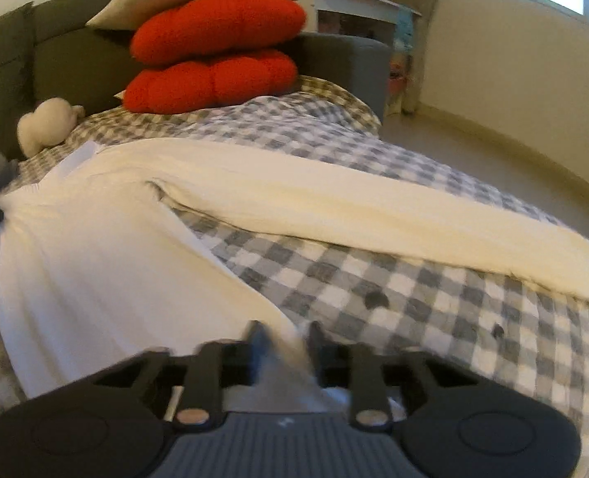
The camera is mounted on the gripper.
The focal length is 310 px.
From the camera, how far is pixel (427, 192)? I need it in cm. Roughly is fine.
26cm.
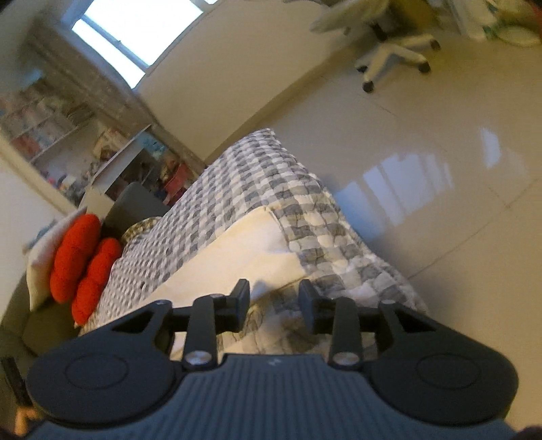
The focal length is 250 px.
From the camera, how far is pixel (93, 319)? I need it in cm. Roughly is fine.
64cm.
